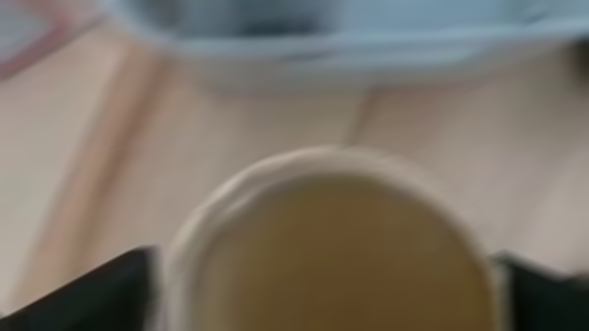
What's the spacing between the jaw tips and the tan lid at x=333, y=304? I'd put it at 21 mm.
